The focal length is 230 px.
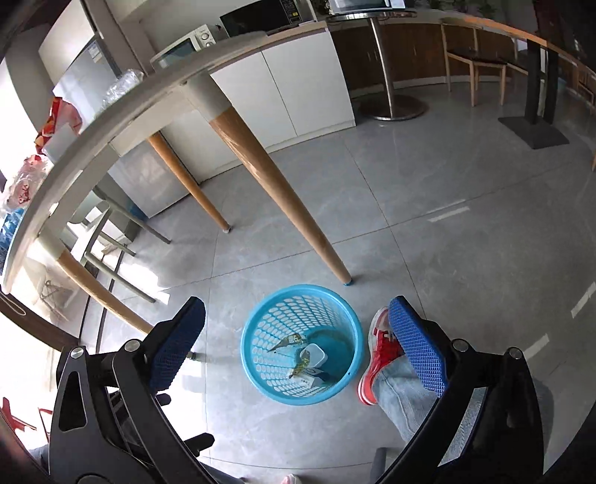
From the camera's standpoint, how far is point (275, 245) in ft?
3.200

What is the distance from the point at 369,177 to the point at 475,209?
527 mm

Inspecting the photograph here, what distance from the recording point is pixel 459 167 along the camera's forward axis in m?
0.885

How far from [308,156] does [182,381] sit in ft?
4.403

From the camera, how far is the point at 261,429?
0.521m

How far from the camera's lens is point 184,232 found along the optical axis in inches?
50.61

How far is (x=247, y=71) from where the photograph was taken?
1.023m

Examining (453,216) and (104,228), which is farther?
(104,228)

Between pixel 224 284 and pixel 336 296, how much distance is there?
612 mm

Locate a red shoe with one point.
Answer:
(376,357)

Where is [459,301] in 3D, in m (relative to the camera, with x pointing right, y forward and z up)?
(0.515, 0.568, -0.210)

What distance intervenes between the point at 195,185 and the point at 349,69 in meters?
1.577

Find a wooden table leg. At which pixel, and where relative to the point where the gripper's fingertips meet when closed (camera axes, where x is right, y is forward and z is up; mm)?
[283,197], offset (-27, 317, 110)

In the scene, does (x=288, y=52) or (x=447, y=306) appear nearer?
(x=447, y=306)

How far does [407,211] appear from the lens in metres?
0.849

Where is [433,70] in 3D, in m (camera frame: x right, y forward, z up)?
(1.265, 1.412, 1.530)

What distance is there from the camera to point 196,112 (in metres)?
1.176

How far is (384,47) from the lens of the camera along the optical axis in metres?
1.031

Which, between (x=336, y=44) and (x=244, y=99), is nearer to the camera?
(x=244, y=99)
